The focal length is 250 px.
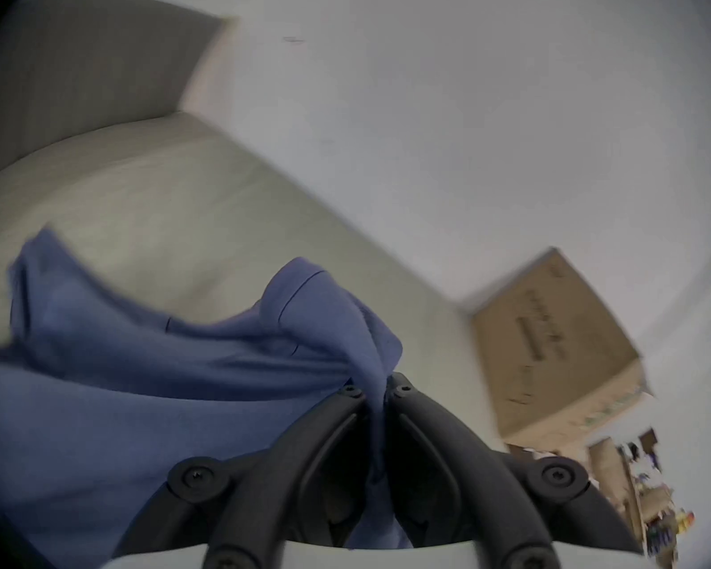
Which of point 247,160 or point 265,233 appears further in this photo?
point 247,160

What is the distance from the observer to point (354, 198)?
82.2cm

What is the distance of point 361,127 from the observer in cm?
67.8

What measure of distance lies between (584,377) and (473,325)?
51.1 centimetres

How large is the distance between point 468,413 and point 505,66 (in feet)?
3.527

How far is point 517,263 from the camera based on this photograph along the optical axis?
0.921 m

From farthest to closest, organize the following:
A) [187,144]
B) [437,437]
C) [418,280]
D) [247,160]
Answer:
[418,280], [247,160], [187,144], [437,437]

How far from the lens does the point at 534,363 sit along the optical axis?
0.624 metres

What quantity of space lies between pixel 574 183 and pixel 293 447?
1135mm

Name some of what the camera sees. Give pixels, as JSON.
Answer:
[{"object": "shirt", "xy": [352, 335]}]

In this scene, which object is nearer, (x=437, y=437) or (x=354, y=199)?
(x=437, y=437)

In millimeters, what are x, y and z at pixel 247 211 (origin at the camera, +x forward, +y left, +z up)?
(607, 285, 186)

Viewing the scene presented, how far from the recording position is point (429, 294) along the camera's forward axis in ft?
3.180

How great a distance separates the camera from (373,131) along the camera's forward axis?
0.682m

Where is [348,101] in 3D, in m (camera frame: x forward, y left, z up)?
(0.631, 0.033, 0.546)

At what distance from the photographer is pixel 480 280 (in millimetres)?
989

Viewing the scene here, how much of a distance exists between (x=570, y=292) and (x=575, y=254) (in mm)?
414

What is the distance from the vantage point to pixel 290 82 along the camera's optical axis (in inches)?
23.58
